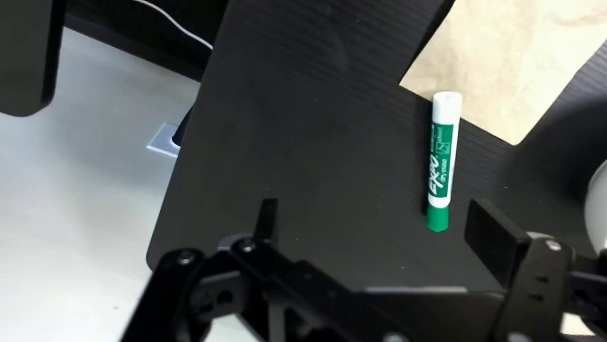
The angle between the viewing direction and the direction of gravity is 33 deg.
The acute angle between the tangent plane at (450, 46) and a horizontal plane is 5 deg.
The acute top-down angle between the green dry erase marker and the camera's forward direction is 4 deg.
